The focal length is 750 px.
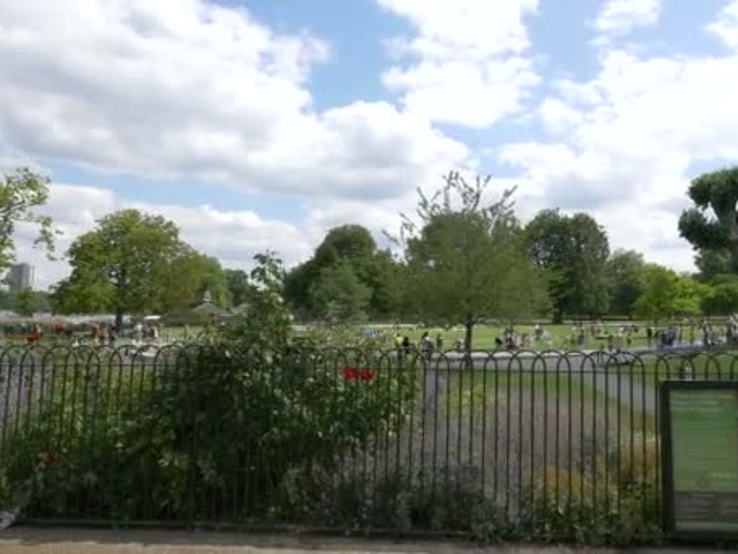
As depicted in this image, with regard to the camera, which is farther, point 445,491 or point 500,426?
point 500,426

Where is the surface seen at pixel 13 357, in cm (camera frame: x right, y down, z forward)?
(-364, 82, 794)

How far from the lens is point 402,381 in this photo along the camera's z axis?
24.2 feet

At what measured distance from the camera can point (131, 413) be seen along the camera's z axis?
736 cm

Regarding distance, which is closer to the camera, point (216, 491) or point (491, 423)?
point (216, 491)

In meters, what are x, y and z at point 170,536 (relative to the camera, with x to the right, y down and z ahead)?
(-1.76, 2.31, 6.78)

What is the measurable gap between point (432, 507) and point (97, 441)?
3230 mm

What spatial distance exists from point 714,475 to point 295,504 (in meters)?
3.73

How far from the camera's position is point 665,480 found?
6.33 meters

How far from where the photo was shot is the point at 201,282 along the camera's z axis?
7570 cm

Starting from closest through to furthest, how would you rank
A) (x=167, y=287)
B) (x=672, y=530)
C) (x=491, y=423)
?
(x=672, y=530), (x=491, y=423), (x=167, y=287)

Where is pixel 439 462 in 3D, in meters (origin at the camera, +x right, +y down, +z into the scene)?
(0.69, 1.80, 7.26)

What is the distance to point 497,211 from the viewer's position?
2879 cm

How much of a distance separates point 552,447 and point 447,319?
19062 mm

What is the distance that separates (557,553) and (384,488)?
1641 millimetres

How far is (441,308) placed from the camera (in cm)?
2700

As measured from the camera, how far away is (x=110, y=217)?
6270cm

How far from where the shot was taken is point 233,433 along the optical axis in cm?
701

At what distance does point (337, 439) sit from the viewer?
7115 mm

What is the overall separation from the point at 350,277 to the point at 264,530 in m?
57.3

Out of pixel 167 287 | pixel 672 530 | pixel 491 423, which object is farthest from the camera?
pixel 167 287

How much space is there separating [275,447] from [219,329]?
4.18 feet

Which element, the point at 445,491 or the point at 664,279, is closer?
the point at 445,491
